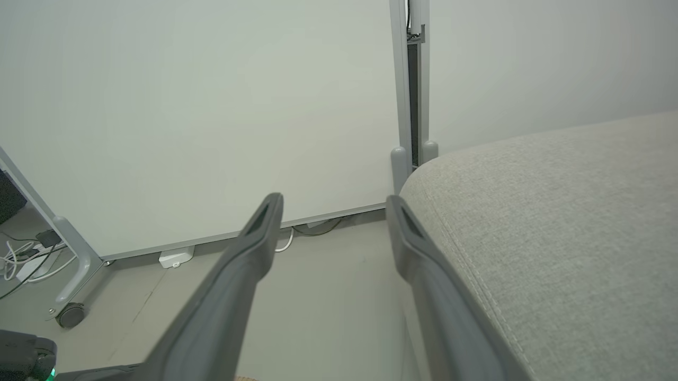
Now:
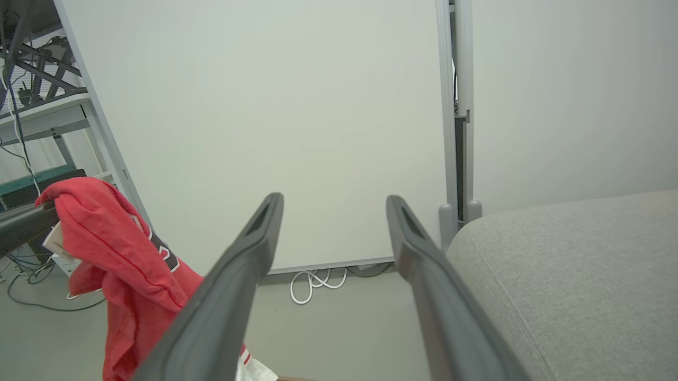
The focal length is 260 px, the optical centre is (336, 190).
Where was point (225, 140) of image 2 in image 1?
[107, 78]
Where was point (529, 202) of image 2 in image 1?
[489, 141]
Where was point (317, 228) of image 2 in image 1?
[251, 186]
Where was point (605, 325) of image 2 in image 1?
[616, 307]
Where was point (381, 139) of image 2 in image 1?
[316, 68]
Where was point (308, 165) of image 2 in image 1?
[227, 107]
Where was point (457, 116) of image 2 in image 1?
[411, 40]
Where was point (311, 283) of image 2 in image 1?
hidden
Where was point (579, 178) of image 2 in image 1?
[543, 111]
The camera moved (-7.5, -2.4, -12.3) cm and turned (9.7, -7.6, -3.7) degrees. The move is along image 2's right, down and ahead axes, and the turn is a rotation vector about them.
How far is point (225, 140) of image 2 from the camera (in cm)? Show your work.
Same point in image 1: (107, 78)
Lens distortion: too large to triangulate
Depth: about 74.5 cm
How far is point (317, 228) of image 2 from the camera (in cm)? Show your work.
Same point in image 1: (251, 186)
Lens distortion: small
Corrected for the turn = (251, 186) rotated by (-9.7, 7.6, 3.7) degrees = (286, 225)
Disparity in x = 286 - 317 = -31 px
Pixels from centre = 286 - 336 = -50 px
Depth = (focal length * move right - pixels from centre * move ahead) / disparity = (260 * (-7.5) - (-50) * (-12.3)) / (-31) = (-1950 - 615) / (-31) = -2565 / (-31) = 82.7 cm
